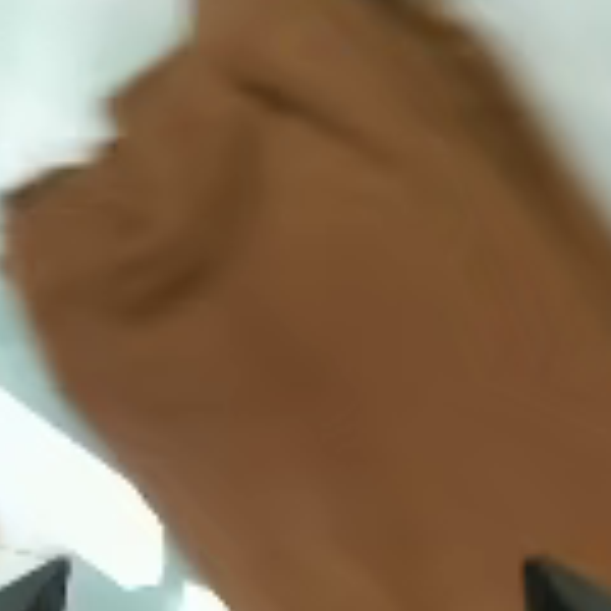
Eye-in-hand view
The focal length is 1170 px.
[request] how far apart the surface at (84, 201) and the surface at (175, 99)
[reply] Just about 5.8 cm.
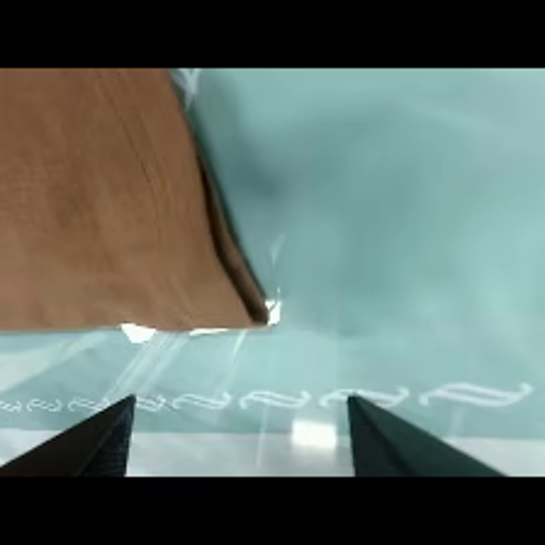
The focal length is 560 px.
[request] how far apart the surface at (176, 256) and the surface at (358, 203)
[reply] Just about 6.7 cm.
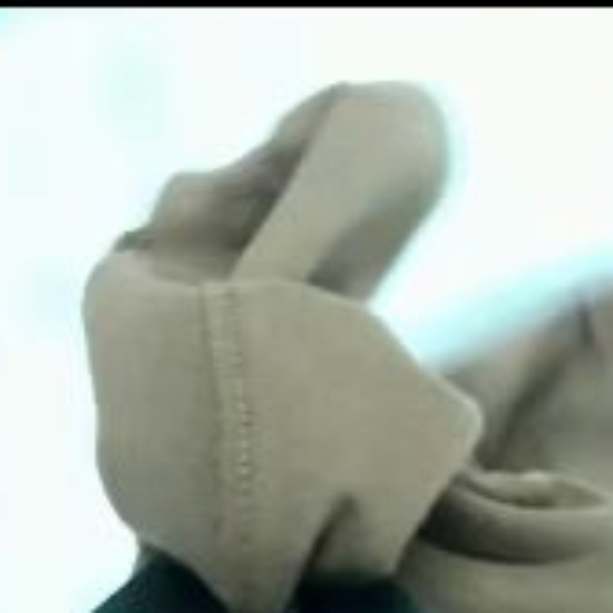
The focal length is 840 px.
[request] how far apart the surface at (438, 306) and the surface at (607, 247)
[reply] Just about 8.1 cm.
